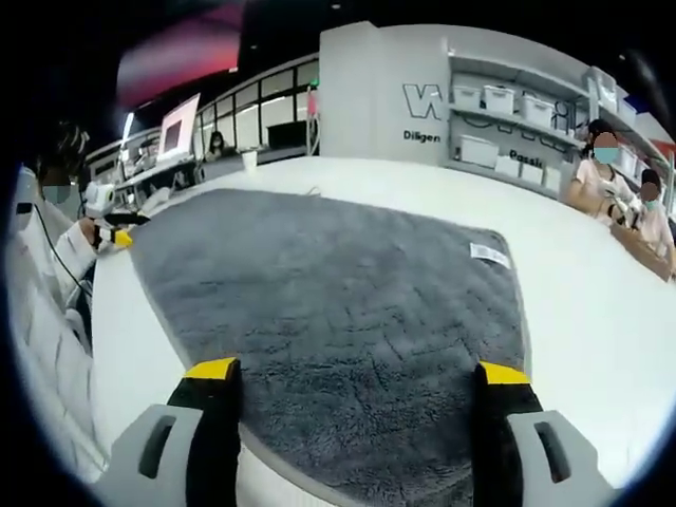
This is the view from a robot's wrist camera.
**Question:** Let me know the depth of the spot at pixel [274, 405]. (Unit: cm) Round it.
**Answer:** Its depth is about 10 cm.

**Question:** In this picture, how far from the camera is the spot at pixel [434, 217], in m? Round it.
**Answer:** Roughly 0.34 m from the viewpoint.

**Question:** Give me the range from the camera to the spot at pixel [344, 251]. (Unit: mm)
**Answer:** Close to 237 mm.

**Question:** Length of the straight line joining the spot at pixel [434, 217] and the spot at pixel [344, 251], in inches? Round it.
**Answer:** Straight line: 7 in.

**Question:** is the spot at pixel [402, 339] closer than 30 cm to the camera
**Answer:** Yes

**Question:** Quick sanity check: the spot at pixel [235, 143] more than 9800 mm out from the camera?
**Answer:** No

